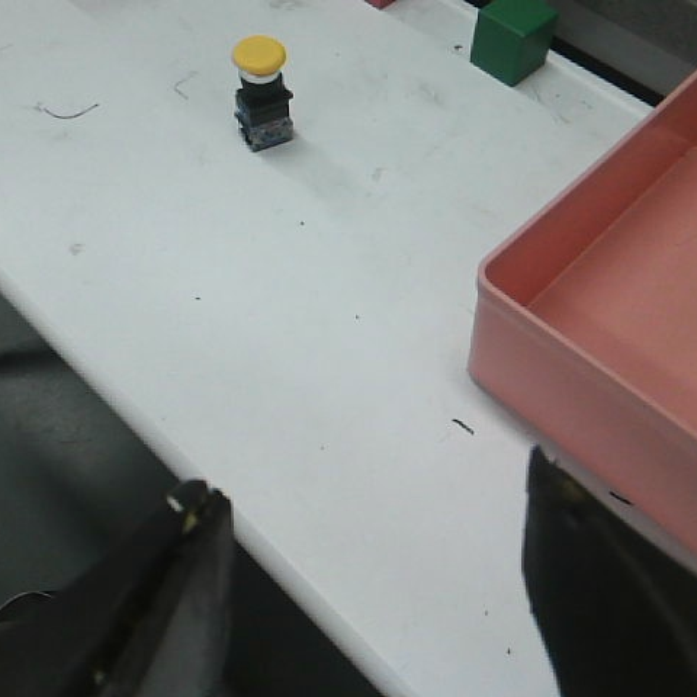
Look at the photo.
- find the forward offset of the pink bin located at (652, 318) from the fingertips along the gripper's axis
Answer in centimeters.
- approximately 35.7 cm
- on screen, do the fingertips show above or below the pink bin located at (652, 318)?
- below
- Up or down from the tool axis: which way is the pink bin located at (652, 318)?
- down
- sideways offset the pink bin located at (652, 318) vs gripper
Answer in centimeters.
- right by 19.0 cm
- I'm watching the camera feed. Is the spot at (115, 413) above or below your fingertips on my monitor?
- above
